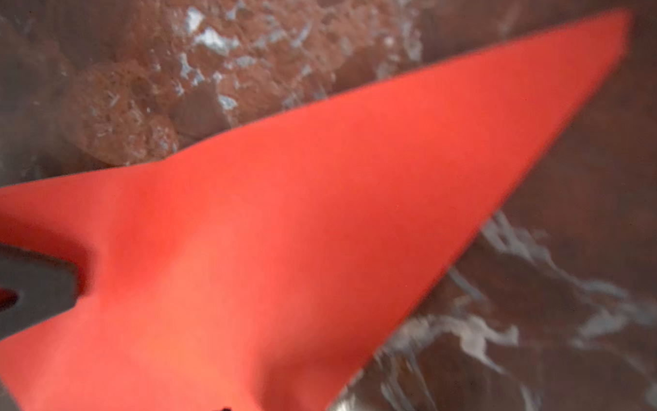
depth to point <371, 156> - 3.7 inches
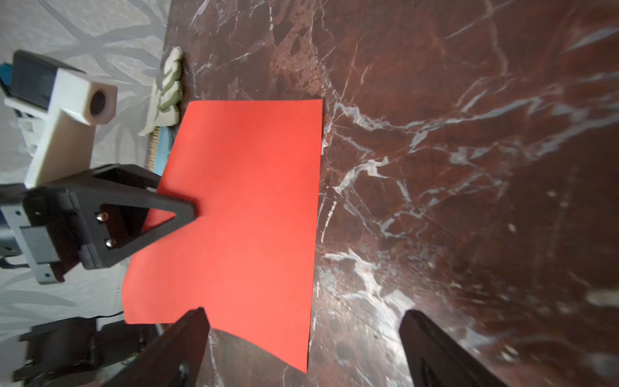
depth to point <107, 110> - 7.0 inches
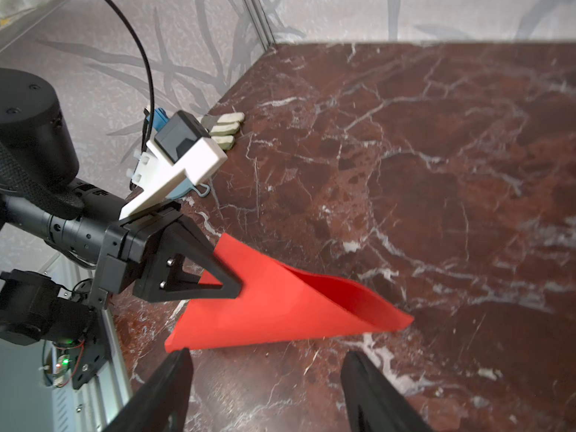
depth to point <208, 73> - 27.6 inches
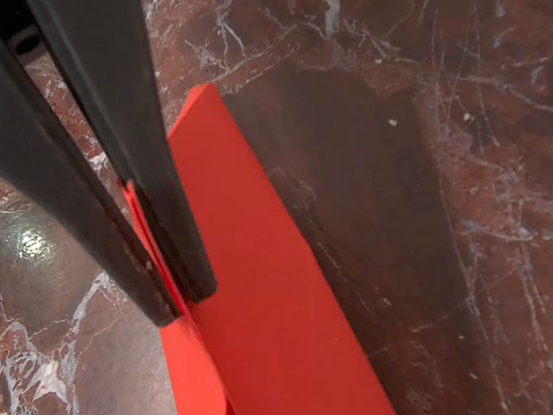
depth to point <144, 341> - 7.2 inches
